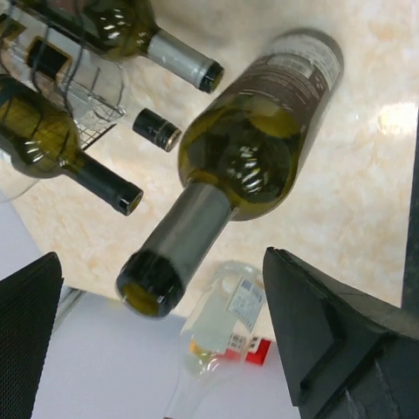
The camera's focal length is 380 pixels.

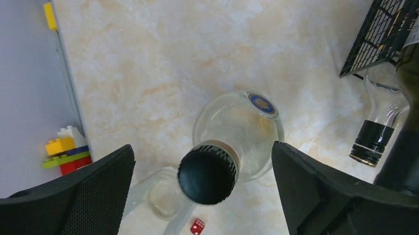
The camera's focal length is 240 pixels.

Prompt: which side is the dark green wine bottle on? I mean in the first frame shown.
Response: Left

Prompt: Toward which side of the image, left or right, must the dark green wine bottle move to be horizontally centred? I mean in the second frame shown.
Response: Left

